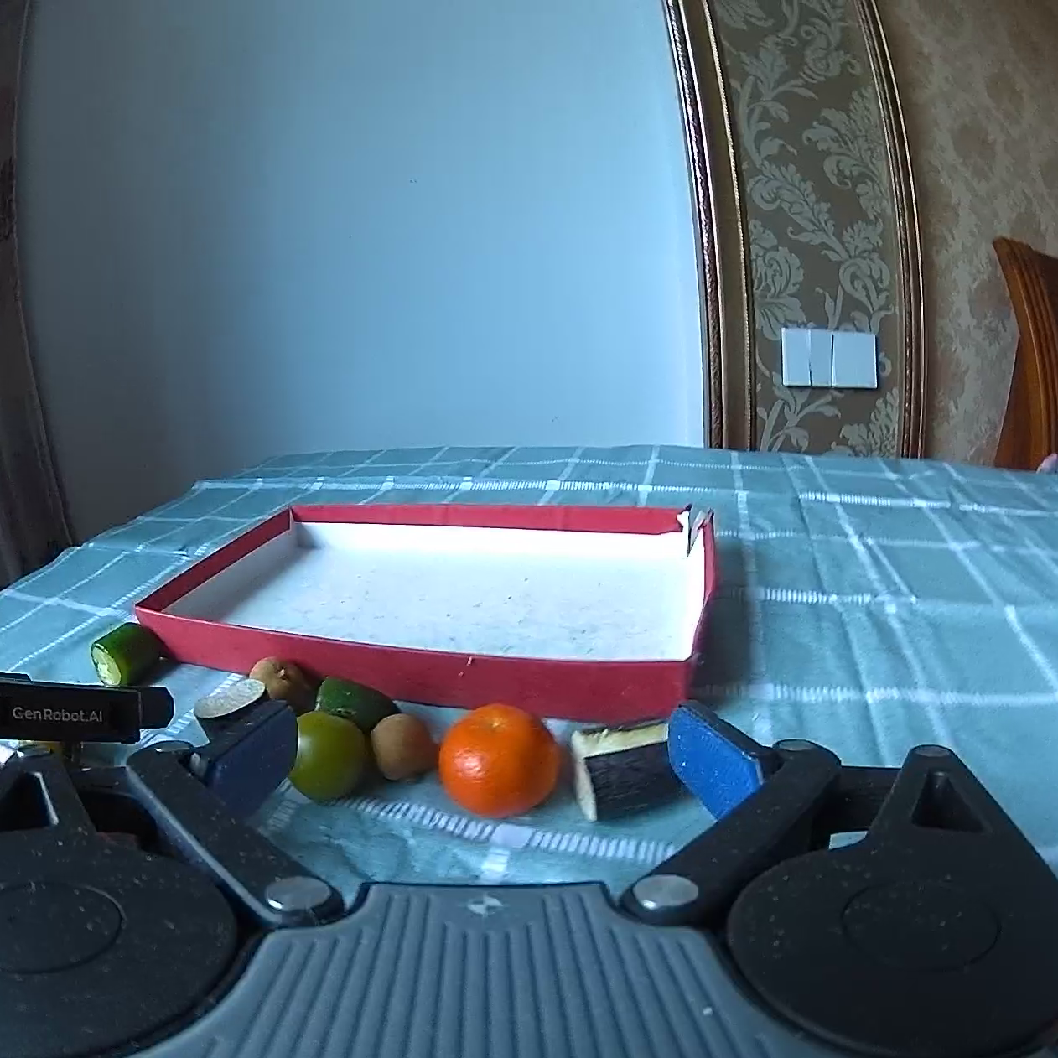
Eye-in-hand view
**gripper aperture needed for the small longan, in metres?**
about 0.024 meters

**Nearer to camera: the dark eggplant chunk, or the small longan?**
the dark eggplant chunk

**Along the viewing direction, how far away is the green fruit, in metres?**
about 0.222 meters

